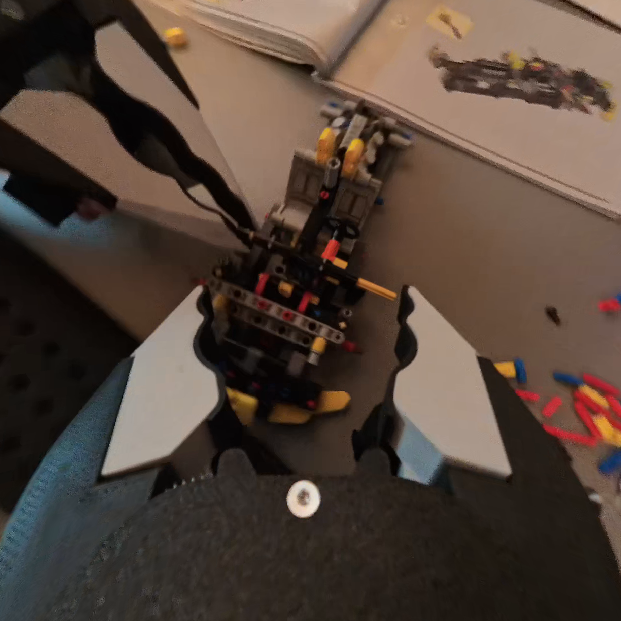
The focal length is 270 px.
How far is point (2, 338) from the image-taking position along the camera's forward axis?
15.4 cm

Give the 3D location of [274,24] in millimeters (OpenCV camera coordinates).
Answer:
(-30, -236, 225)

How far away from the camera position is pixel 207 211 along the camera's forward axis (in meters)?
0.135

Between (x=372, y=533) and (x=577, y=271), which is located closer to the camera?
(x=372, y=533)

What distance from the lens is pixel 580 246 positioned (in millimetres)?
208

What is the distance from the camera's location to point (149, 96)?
0.399ft

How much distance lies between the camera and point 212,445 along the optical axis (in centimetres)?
6.9

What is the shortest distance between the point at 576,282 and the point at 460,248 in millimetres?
87

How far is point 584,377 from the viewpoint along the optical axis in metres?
0.182

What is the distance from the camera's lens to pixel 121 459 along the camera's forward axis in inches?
2.33

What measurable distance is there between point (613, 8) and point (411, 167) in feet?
0.916

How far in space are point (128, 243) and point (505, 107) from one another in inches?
12.75

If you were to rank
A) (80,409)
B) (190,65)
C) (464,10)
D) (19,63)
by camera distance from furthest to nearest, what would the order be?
(464,10) > (190,65) > (80,409) > (19,63)

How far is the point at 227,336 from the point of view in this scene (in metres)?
0.152

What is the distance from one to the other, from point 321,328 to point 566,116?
0.287 metres

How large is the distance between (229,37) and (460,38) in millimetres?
207

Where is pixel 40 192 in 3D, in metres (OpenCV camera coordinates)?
(-0.127, -0.056, 0.127)

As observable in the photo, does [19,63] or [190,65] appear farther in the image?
[190,65]

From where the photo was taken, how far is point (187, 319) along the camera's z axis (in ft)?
0.340

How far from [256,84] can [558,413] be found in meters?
0.336

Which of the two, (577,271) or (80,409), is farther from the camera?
(577,271)

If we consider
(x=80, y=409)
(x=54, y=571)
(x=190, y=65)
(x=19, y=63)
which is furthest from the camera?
(x=190, y=65)

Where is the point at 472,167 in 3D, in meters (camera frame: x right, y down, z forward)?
(0.130, -0.115, 0.220)
